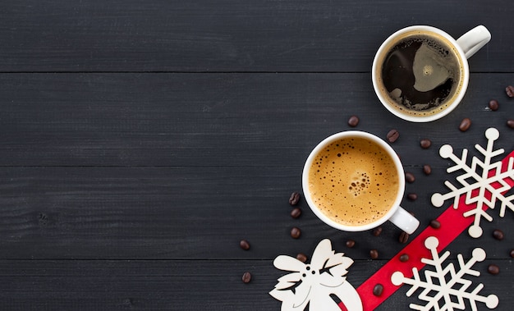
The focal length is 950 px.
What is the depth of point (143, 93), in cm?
81.7
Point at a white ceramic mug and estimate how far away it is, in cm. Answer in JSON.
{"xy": [453, 48], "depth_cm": 78.7}
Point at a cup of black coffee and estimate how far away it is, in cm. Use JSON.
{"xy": [424, 70], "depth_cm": 79.3}
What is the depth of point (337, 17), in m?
0.812
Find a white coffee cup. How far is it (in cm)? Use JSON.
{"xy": [397, 186], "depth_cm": 77.9}
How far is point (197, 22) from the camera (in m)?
0.815
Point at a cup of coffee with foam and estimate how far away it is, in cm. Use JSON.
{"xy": [356, 183], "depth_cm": 78.8}
